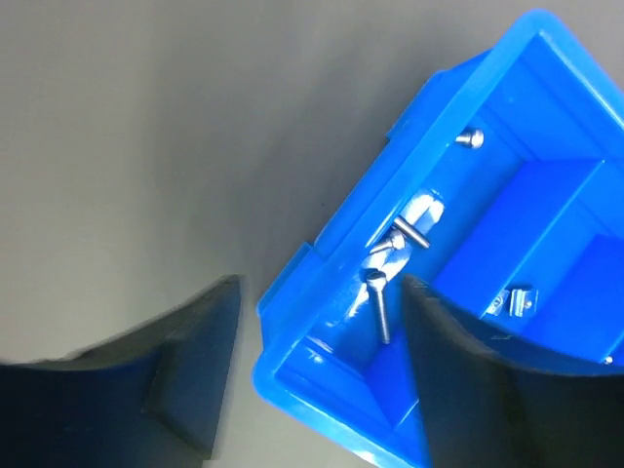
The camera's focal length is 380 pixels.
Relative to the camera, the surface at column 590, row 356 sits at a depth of 22 cm.
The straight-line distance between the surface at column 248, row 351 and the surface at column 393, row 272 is 10 cm.
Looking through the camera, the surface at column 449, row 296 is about 23 cm away.
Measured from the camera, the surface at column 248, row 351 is 24 cm away.
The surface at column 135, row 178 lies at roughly 21 cm from the camera.
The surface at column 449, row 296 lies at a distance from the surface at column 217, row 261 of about 14 cm.
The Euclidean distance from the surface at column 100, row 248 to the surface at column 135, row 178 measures 4 cm.
